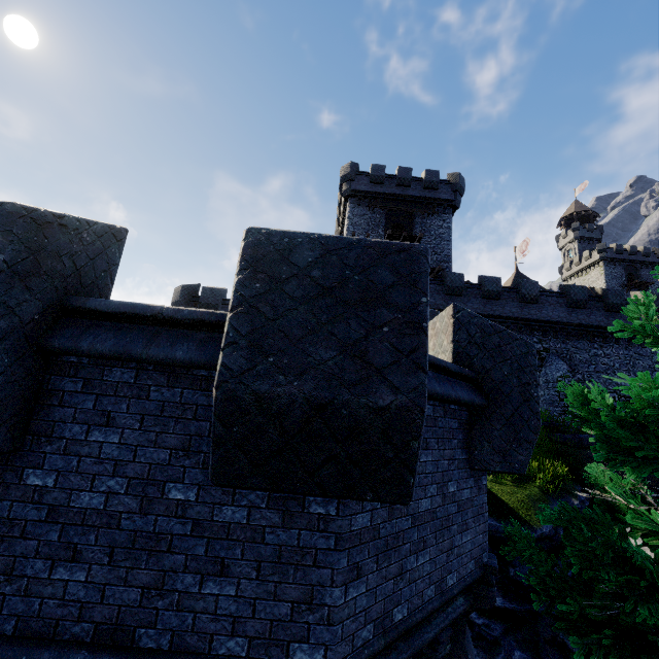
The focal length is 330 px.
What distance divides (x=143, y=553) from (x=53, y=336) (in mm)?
1854

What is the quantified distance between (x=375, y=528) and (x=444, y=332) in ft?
10.2

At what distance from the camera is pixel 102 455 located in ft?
8.60

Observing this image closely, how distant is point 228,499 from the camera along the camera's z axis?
8.46 ft

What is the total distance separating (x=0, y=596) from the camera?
2373 mm

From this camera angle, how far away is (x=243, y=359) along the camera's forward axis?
2137mm

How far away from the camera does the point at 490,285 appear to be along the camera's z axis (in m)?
26.2

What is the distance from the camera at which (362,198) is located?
3097 centimetres

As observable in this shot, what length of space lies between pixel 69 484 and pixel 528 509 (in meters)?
13.2

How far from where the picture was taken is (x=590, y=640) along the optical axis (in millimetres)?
4070

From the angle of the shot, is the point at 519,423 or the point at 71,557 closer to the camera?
the point at 71,557

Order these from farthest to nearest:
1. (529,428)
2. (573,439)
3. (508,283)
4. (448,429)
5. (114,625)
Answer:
(508,283), (573,439), (529,428), (448,429), (114,625)

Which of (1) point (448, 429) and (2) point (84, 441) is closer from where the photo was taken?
(2) point (84, 441)

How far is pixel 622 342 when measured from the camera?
26.4 m

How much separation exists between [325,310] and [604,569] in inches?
148

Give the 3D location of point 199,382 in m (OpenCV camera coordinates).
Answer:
(-1.10, 0.45, 2.78)

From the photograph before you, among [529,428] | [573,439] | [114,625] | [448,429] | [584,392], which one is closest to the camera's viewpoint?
[114,625]

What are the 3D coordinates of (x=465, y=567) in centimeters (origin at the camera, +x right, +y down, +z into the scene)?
(166, 289, 400)

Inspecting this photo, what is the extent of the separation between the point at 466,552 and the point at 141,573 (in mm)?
3605

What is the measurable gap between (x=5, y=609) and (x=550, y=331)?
31402 millimetres

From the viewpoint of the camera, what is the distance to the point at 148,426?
2684 mm

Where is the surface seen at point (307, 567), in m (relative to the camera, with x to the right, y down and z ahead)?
(-0.17, 1.80, 2.49)

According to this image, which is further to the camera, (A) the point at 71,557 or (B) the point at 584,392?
(B) the point at 584,392
